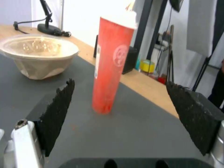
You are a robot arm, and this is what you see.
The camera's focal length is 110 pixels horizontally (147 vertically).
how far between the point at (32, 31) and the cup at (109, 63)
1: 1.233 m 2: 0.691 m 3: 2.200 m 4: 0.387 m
2
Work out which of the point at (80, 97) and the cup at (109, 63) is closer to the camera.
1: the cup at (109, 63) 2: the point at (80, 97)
1
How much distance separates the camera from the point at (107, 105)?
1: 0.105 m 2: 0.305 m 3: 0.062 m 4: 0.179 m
2
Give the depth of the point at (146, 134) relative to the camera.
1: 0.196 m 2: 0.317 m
2
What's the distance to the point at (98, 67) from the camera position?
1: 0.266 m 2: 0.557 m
1
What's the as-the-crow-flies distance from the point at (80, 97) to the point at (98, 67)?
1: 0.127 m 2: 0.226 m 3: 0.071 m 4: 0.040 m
1
